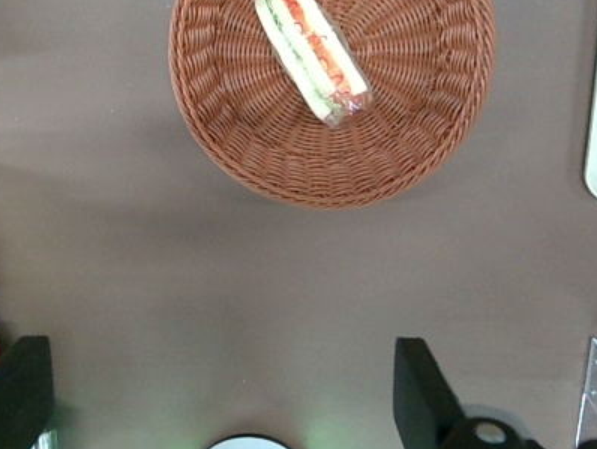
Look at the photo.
Camera frame question: should the TCP go up or down to point at the basket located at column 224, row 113? Answer in JSON.
Answer:
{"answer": "up"}
Camera frame question: should the TCP go up or down to point at the sandwich? Answer in JSON.
Answer:
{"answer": "up"}
Say whether the sandwich is left of the gripper. Answer in JSON.
Answer:
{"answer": false}
How far do I shift left or right to line up with the basket? Use mm. Roughly is fine. Answer in JSON. Positive means left.
Answer:
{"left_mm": 32}
